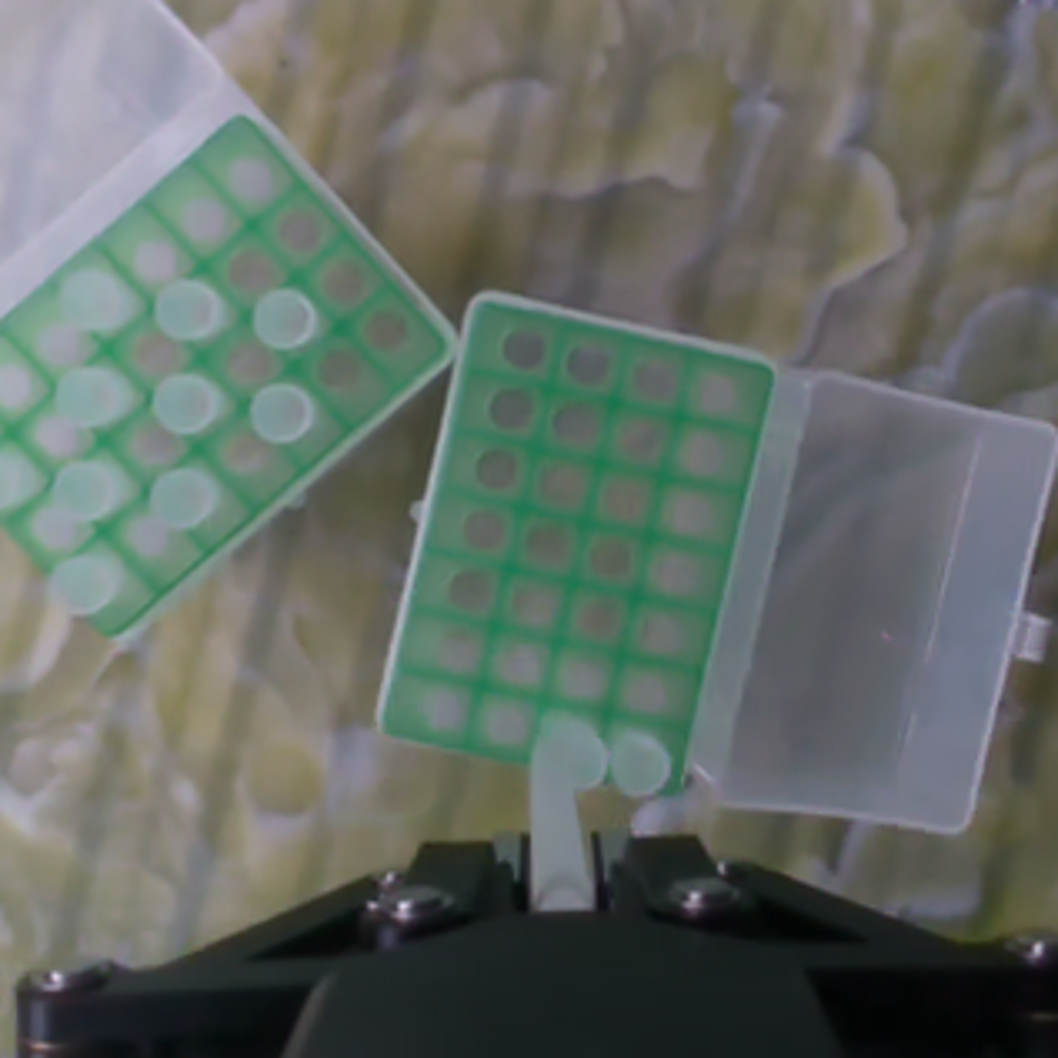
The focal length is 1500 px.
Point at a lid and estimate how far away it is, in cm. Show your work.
Location: (879, 625)
Edges: (834, 812), (931, 399)
Size in the image = sqrt((931 - 834)^2 + (812 - 399)^2) = 424 px
True size ≈ 14.0 cm
Depth = focal length * true size / size in the image = 1500 * 14.0 / 424 = 49.5 cm
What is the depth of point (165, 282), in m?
0.396
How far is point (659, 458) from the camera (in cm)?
40.7
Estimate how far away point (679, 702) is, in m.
0.410
